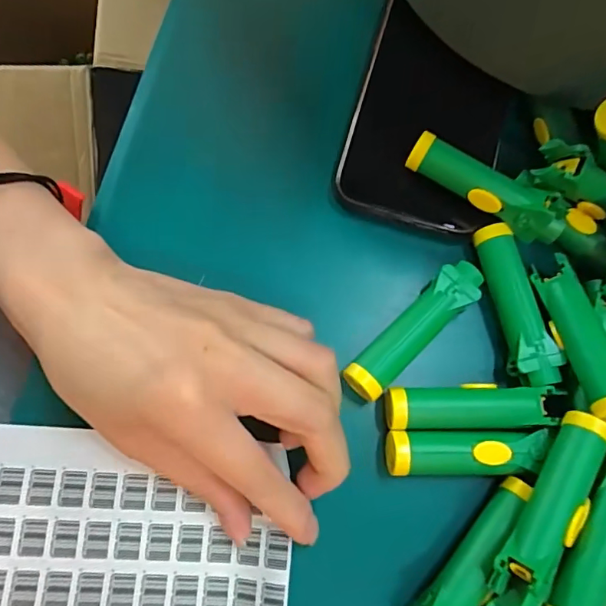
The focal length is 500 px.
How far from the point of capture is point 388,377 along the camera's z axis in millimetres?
236

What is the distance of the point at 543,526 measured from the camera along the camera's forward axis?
0.636 feet

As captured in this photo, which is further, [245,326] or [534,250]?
[534,250]

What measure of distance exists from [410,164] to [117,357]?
0.165 metres

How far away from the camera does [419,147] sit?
0.244 metres

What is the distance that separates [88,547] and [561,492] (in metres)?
0.197

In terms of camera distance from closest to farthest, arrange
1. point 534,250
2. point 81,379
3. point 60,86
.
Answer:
point 81,379, point 534,250, point 60,86

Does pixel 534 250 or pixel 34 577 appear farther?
pixel 534 250

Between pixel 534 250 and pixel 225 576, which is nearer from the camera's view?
pixel 225 576

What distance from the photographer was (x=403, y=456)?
21.7 cm

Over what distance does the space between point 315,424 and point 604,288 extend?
159mm

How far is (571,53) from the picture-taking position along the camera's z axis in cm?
24.3

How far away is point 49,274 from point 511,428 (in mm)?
209

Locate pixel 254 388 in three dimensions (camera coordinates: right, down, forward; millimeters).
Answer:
(-18, 31, 178)

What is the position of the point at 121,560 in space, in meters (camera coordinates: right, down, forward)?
(-0.077, 0.109, 0.211)

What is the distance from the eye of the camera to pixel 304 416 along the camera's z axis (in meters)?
0.180

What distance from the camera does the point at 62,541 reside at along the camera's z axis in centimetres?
20.9

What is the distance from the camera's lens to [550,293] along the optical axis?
9.31 inches

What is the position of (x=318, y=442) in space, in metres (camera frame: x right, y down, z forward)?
(0.006, 0.052, 0.186)

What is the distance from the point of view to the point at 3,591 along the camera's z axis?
0.203m

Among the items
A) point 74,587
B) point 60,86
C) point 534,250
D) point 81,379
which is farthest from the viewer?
point 60,86

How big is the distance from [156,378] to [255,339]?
0.040 metres

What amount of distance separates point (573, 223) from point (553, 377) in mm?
80
